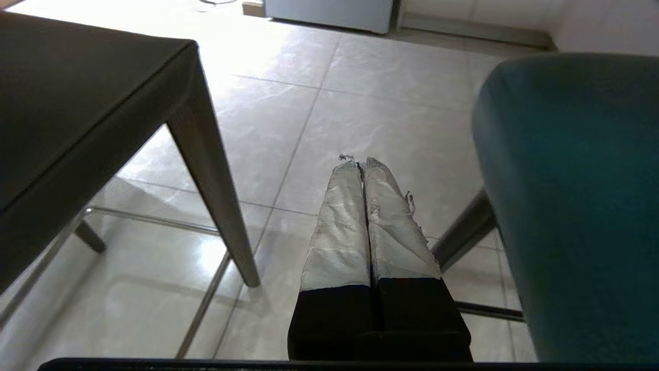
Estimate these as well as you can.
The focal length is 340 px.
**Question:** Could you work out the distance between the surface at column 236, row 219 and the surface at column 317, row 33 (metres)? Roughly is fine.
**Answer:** 1.30 m.

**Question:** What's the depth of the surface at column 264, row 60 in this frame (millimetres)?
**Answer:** 1373 mm.

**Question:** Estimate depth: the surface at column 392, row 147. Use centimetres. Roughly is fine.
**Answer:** 107 cm.

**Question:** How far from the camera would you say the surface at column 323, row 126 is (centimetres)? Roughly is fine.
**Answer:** 112 cm.

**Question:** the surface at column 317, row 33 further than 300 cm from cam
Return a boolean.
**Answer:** False

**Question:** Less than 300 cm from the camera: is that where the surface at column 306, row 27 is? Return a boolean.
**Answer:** True

